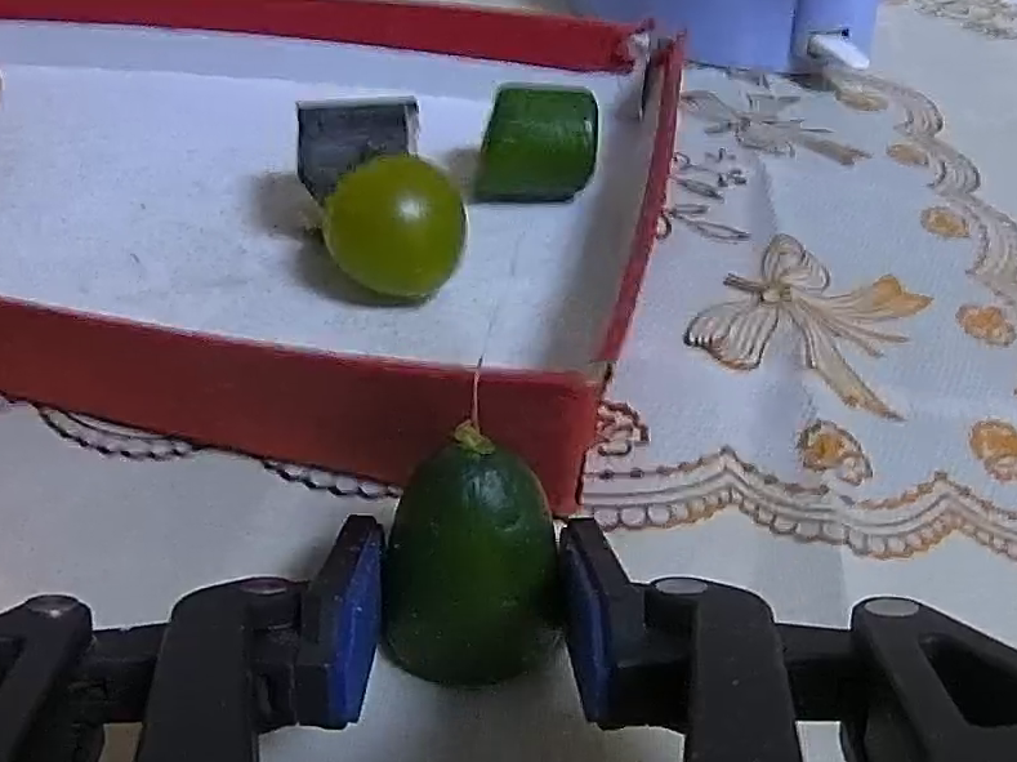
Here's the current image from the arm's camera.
For a grab at the centre of this view, which way would the grab be too far relative to the red-edged tray located at (111, 257), left or right?
Answer: right
If a printed copy of the photo were rotated by 180 degrees once, where would the red-edged tray located at (111, 257) be, right or left?
Answer: right
